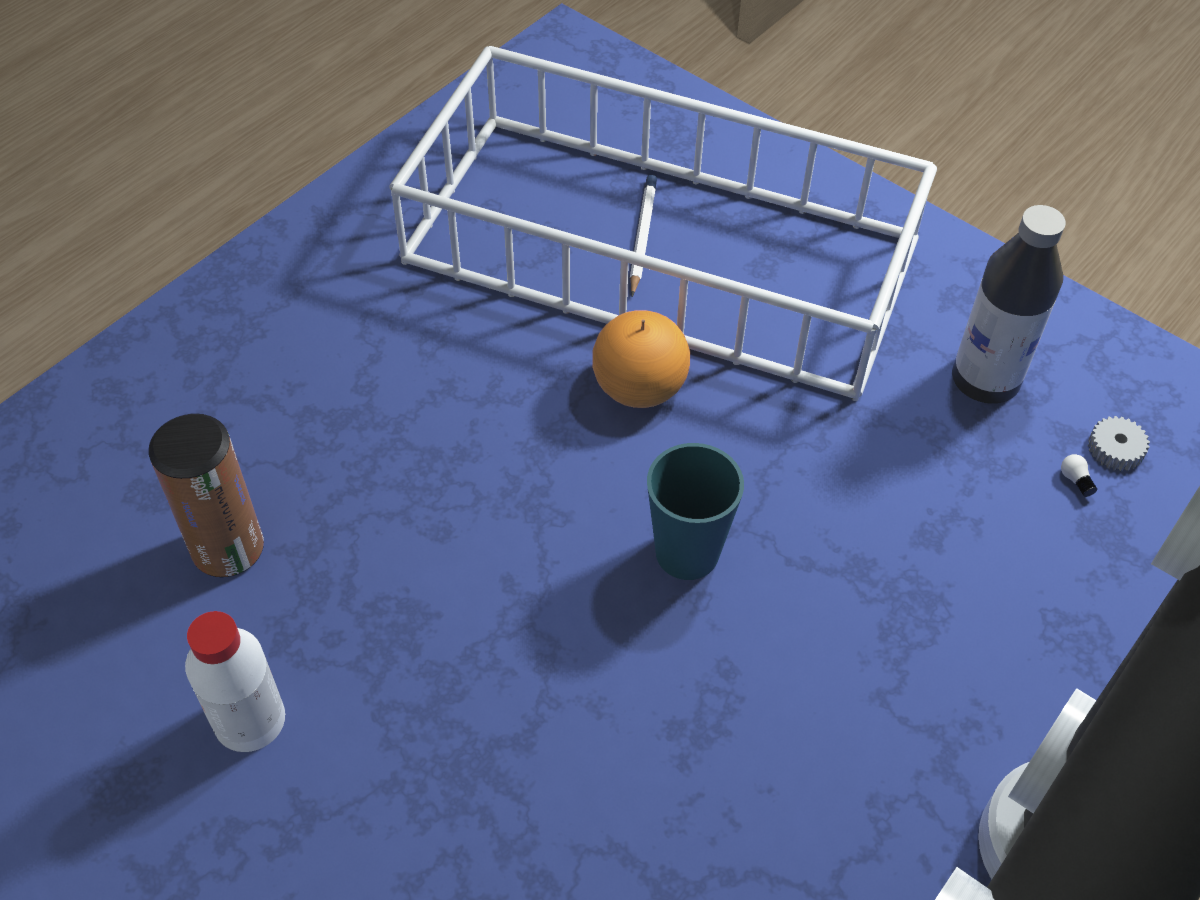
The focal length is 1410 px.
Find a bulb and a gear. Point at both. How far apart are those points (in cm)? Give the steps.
Bulb: pixel (1078, 474), depth: about 107.4 cm
Gear: pixel (1118, 443), depth: about 109.4 cm
Gap in the image plane: about 4.4 cm
Depth gap = 109.4 - 107.4 = 2.0 cm
Distance = sqrt(gap in the image plane^2 + depth gap^2) = sqrt(4.4^2 + 2.0^2) = 4.8 cm
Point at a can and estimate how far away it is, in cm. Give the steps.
Pixel: (207, 494)
Edges: (171, 510), (243, 481)
Size in the image = sqrt((243 - 171)^2 + (510 - 481)^2) = 78 px
Physical size: about 5.1 cm
Distance = focal length * physical size / size in the image = 1410 * 5.1 / 78 = 92.2 cm
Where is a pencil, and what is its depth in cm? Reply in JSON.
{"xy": [643, 229], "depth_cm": 123.1}
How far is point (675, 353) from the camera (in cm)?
108.3
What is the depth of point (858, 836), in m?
0.921
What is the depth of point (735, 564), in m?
1.042
